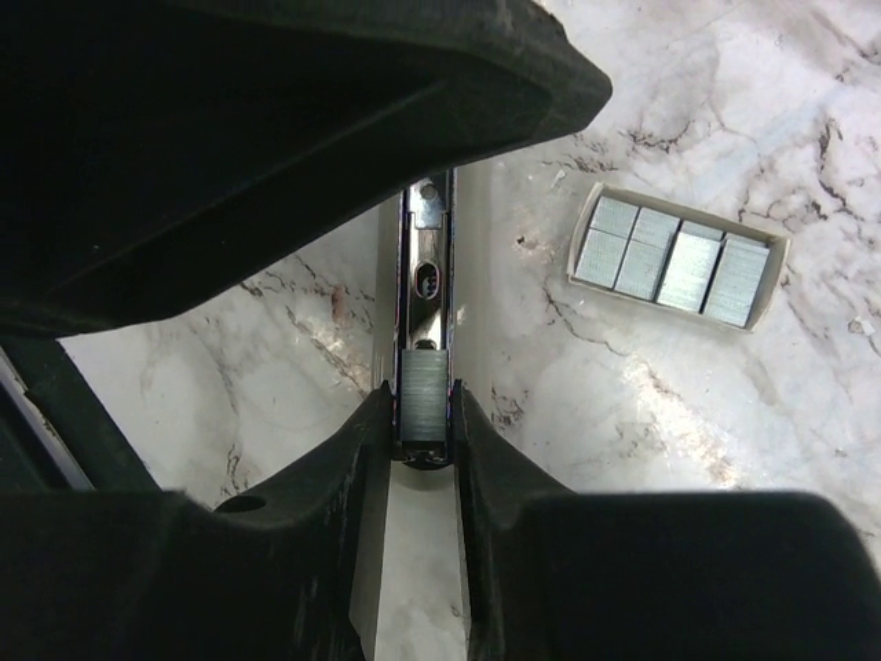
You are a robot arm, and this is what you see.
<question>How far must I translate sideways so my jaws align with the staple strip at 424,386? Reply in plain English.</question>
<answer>About 0.1 cm to the right, I think.</answer>
